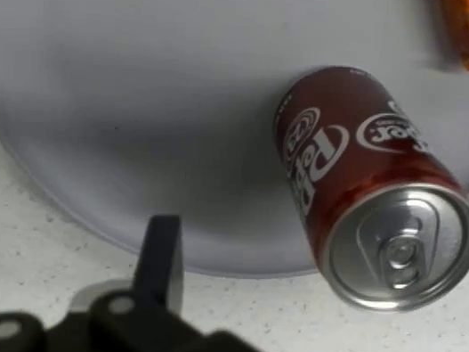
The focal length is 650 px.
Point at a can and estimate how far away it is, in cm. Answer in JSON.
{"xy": [381, 200], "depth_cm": 20.9}
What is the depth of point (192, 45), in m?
0.287
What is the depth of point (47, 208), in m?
0.321
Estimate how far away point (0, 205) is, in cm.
31.8
